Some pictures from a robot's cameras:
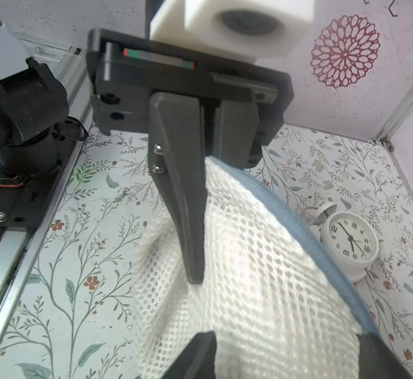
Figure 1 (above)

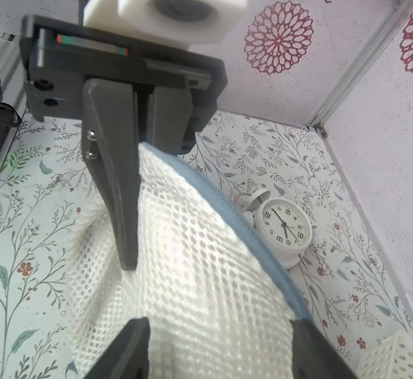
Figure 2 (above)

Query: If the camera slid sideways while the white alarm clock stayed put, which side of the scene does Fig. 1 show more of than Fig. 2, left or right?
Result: left
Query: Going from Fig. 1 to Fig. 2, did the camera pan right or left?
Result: right
